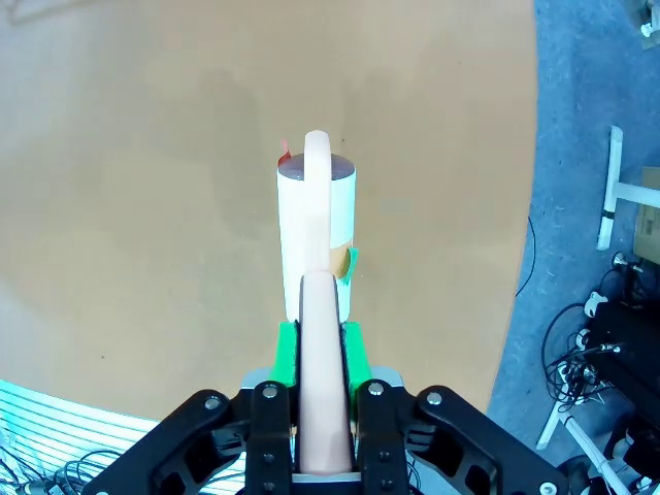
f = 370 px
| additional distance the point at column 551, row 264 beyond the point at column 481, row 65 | 34.4 inches |
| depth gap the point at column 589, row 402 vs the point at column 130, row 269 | 39.9 inches |
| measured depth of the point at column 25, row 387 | 15.1 inches |
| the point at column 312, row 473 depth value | 3.6 inches |
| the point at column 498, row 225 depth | 13.7 inches |
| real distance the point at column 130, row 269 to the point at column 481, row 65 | 16.0 inches |
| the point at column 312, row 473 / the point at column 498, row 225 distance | 12.7 inches |
